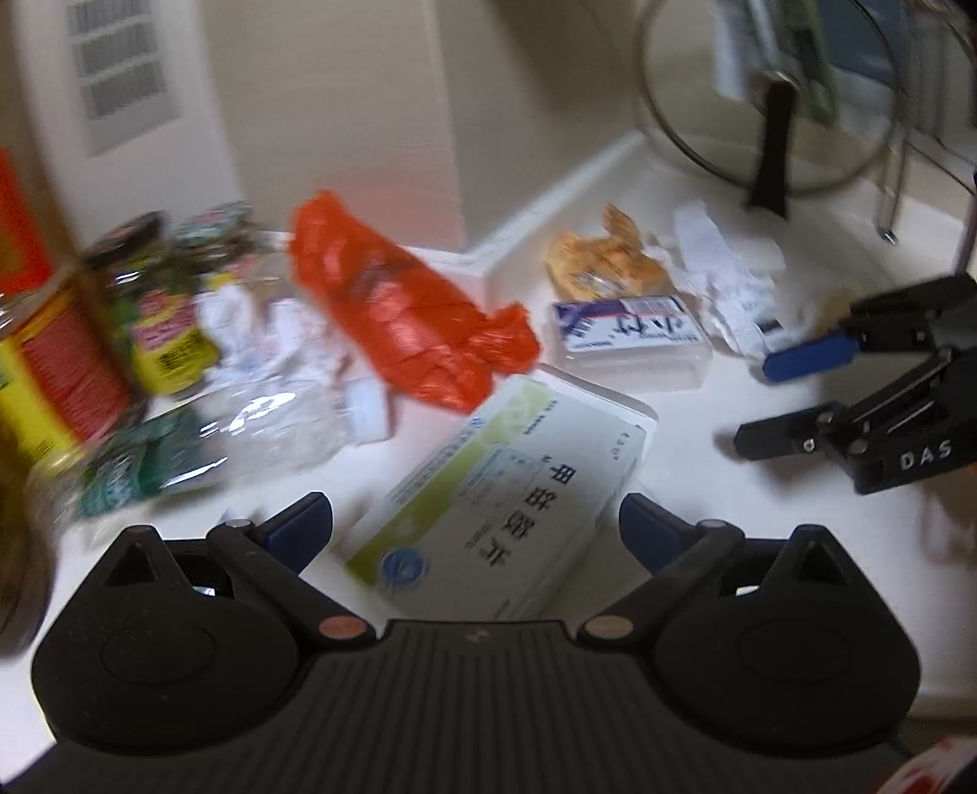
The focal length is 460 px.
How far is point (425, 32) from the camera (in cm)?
16.7
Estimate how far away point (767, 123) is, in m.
0.344
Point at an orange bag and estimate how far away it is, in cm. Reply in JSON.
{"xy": [422, 335], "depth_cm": 21.2}
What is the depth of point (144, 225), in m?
0.214
